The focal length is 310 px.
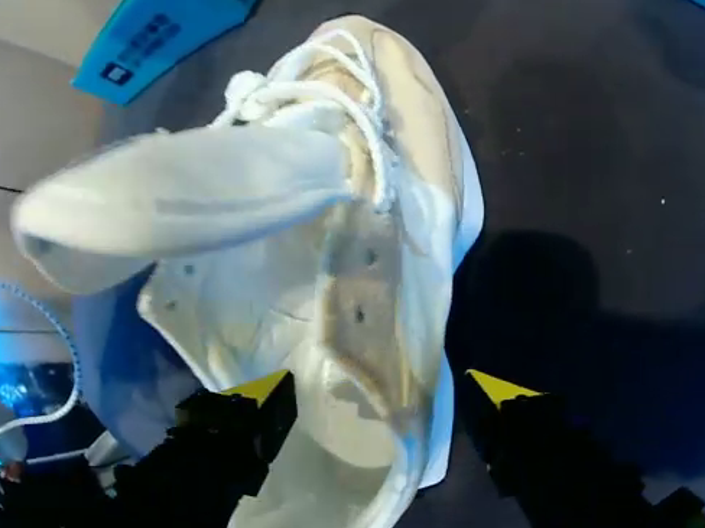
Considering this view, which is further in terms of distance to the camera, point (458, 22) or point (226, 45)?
point (226, 45)

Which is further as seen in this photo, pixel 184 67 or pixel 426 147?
pixel 184 67

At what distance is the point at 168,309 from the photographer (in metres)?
0.09

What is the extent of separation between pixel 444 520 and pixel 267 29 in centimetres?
46.6

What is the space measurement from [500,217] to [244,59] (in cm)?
29.1

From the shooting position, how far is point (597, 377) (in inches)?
4.73

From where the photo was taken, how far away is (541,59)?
0.14 meters

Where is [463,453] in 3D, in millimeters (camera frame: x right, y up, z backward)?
(64, -116, -150)

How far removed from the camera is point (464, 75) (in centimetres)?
16.1

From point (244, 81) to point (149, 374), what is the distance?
1.151ft

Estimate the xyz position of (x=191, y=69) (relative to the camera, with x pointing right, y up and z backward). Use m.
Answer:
(-0.222, 0.256, -0.303)

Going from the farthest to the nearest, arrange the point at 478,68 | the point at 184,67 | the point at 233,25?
the point at 184,67 > the point at 233,25 > the point at 478,68

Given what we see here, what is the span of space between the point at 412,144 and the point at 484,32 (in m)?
0.14

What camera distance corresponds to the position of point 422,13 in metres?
0.17

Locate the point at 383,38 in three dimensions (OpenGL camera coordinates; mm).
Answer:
(13, 111, -119)

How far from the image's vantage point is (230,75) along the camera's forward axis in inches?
10.20

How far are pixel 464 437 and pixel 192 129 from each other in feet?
1.21

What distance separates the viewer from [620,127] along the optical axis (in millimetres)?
117

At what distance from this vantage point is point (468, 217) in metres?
0.14

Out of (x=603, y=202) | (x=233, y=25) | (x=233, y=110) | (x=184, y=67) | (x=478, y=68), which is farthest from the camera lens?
(x=184, y=67)

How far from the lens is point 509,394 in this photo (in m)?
0.08

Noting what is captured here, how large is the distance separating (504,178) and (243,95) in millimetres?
138

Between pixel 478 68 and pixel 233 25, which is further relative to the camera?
pixel 233 25
